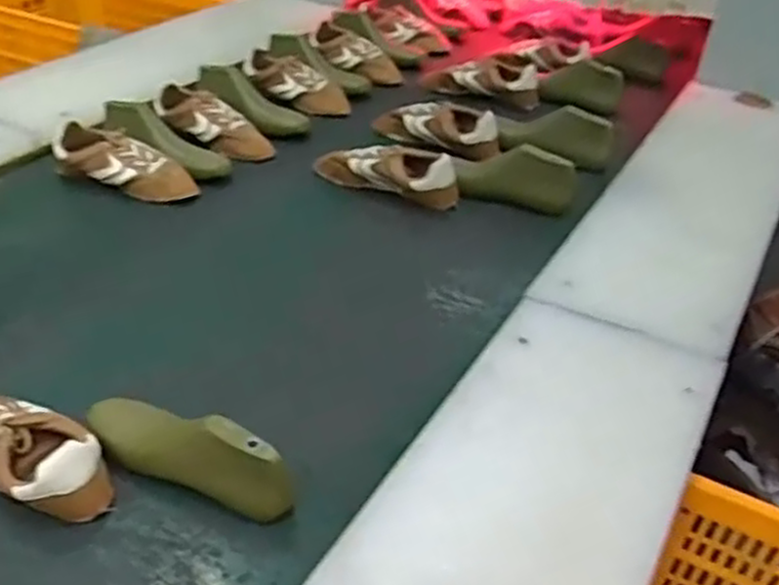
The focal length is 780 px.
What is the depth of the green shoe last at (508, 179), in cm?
122.2
